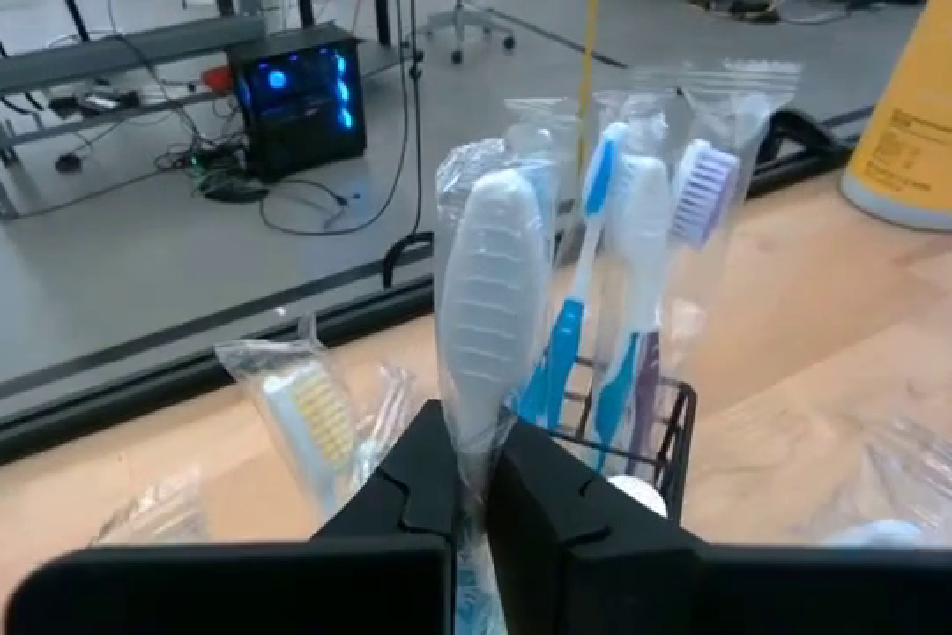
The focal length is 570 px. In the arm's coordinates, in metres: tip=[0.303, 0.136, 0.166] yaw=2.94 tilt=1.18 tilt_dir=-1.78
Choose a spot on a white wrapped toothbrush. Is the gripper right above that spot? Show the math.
White wrapped toothbrush: pixel (480, 284)
Going straight down, the gripper lands at: (466, 422)
Gap right in the picture ≈ -0.001 m
Gap up in the picture ≈ -0.005 m, after correcting for the viewing angle (in raw pixels, the point is above the landing spot)
Picture right, in the arm's axes = (cos(yaw), sin(yaw)) = (cos(2.94), sin(2.94)) = (-0.980, 0.200)
Picture up, in the arm's axes = (-sin(yaw), cos(yaw)) = (-0.200, -0.980)
Move = gap right * picture right + gap up * picture up = -0.001 * (-0.980, 0.200) + (-0.005) * (-0.200, -0.980) = (0.002, 0.005) m
Goal = tip + move = (0.303, 0.136) + (0.002, 0.005) = (0.305, 0.141) m
Length of the move = sqrt(0.002^2 + 0.005^2) = 0.005 m
Lined up (within 0.02 m)? 0.005 < 0.02, so yes
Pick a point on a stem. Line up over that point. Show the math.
Stem: pixel (475, 438)
Going straight down, the gripper lands at: (466, 422)
Gap right in the picture ≈ -0.001 m
Gap up in the picture ≈ -0.016 m
Picture right, in the arm's axes = (cos(yaw), sin(yaw)) = (cos(2.94), sin(2.94)) = (-0.980, 0.200)
Picture up, in the arm's axes = (-sin(yaw), cos(yaw)) = (-0.200, -0.980)
Move = gap right * picture right + gap up * picture up = -0.001 * (-0.980, 0.200) + (-0.016) * (-0.200, -0.980) = (0.004, 0.015) m
Goal = tip + move = (0.303, 0.136) + (0.004, 0.015) = (0.307, 0.151) m
Length of the move = sqrt(0.004^2 + 0.015^2) = 0.016 m
Lined up already (within 0.02 m)? 0.016 < 0.02, so yes
